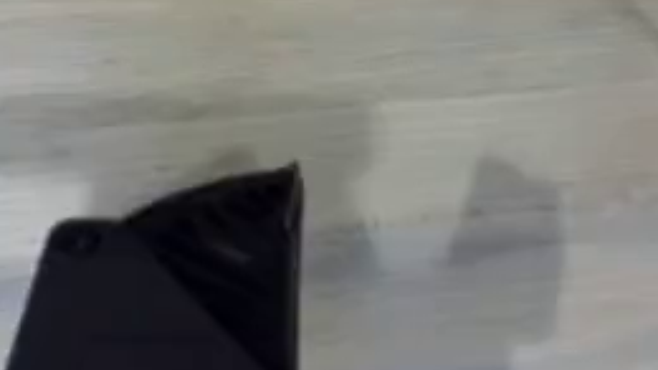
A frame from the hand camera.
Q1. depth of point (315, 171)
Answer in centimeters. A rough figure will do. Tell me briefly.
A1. Somewhere near 36 cm.

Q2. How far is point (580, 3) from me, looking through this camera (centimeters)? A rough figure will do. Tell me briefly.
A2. Around 39 cm.

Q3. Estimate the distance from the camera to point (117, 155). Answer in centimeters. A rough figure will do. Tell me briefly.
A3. Somewhere near 35 cm.

